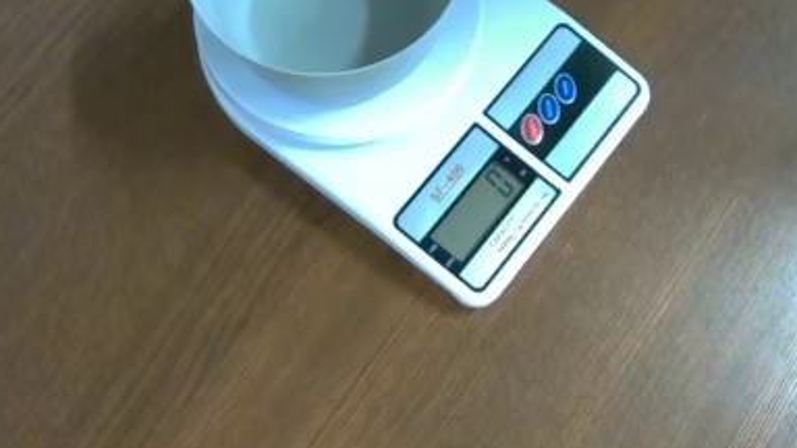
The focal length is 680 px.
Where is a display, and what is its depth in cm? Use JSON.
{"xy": [484, 204], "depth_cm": 33.1}
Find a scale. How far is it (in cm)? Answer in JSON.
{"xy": [455, 158], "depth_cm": 33.2}
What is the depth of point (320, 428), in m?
0.33
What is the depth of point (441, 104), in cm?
33.2
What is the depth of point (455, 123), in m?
0.34
